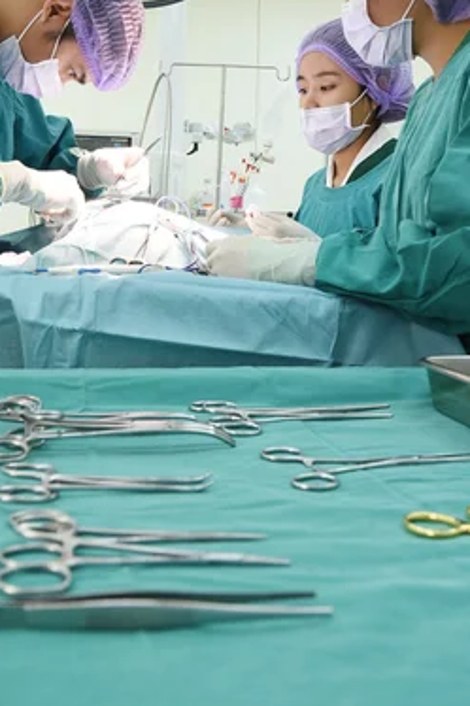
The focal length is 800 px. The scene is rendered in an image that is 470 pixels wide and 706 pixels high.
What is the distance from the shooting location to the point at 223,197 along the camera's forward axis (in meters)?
3.84

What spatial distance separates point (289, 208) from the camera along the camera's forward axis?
525cm

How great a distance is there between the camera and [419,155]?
4.68 feet

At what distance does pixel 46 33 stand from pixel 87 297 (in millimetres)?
934

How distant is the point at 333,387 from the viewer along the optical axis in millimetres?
1105

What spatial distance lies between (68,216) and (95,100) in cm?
318

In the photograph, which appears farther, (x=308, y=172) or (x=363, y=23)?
(x=308, y=172)

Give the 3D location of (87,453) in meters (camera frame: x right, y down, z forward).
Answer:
(-0.15, 0.10, 0.83)

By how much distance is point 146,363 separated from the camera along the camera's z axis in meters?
1.19

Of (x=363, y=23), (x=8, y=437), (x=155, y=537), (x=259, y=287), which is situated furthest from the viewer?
(x=363, y=23)

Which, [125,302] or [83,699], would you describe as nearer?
[83,699]

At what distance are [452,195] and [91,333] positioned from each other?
0.55 metres

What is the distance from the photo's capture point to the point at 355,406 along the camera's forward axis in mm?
1042

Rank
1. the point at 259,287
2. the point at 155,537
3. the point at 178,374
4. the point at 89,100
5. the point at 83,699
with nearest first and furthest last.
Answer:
the point at 83,699, the point at 155,537, the point at 178,374, the point at 259,287, the point at 89,100

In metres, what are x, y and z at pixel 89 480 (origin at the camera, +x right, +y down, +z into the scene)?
(-0.13, 0.11, 0.71)

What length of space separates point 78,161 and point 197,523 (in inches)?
73.8

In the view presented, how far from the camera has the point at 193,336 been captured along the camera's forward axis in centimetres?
119

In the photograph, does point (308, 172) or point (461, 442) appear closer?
point (461, 442)

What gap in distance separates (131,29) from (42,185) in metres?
0.43

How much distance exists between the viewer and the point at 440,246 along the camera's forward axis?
1128 millimetres

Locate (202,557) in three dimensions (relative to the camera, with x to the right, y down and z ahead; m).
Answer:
(-0.02, 0.14, 0.55)

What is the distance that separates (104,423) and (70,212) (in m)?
1.17

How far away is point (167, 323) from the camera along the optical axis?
1.19 meters
